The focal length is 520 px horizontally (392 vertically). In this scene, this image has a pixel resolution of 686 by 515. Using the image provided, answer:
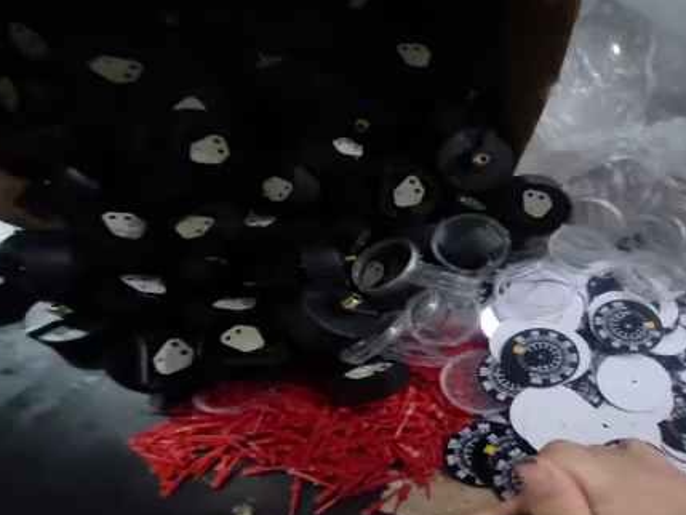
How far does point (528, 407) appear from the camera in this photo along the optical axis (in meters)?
0.257

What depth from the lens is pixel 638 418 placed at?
0.804 feet

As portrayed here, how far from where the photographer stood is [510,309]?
0.986 feet

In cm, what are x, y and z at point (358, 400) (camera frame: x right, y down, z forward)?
(0.8, 10.3, 27.3)

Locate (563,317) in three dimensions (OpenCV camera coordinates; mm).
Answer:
(131, 47, 288)

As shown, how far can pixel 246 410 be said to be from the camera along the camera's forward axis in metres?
0.286

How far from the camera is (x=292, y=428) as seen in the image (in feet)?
0.885

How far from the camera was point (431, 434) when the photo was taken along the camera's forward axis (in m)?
0.259

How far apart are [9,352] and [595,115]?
1.374ft

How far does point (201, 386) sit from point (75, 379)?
0.269 ft

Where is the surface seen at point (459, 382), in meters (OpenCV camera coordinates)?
(0.064, 0.095, 0.279)

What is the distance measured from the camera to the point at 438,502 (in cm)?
24.5

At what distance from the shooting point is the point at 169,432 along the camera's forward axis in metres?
0.296

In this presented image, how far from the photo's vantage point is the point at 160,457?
11.32 inches
